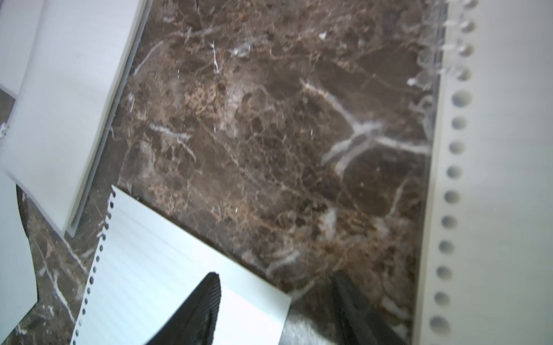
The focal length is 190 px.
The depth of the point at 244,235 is 4.7 in.
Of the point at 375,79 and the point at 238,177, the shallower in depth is the point at 375,79.
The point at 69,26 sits 8.6 in from the camera.
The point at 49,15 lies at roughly 9.3 in from the camera.
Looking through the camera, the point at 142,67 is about 6.9 in away.
